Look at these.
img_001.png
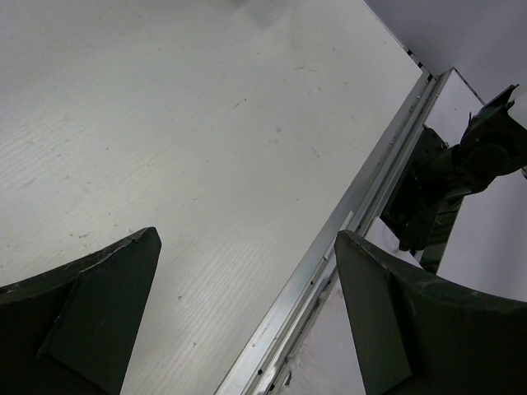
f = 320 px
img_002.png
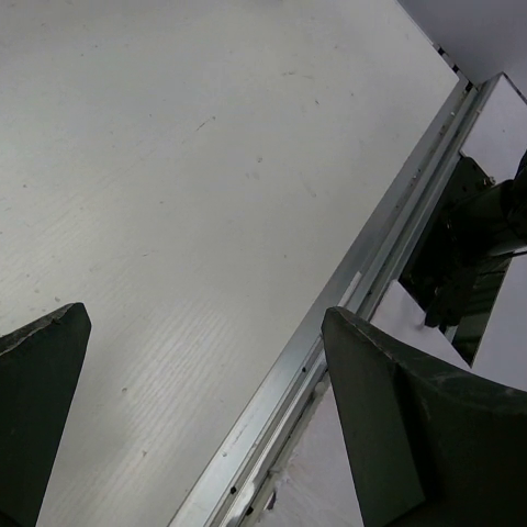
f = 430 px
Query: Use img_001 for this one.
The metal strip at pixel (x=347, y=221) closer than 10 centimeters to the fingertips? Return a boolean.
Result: False
